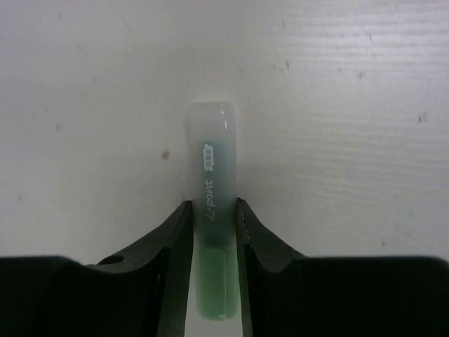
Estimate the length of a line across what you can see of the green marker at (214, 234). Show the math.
True size: about 11.5 cm
Opposite edges: (211, 102), (216, 320)
Size in pixels = sqrt((216 - 211)^2 + (320 - 102)^2) = 218 px
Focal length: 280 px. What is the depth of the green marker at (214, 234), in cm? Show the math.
Depth = focal length * true size / size in pixels = 280 * 11.5 / 218 = 14.8 cm
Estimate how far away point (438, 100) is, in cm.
12.6
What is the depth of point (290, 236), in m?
0.149
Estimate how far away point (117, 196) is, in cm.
16.5
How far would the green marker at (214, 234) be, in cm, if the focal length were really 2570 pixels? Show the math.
Depth = focal length * true size / size in pixels = 2570 * 11.5 / 218 = 135.6 cm
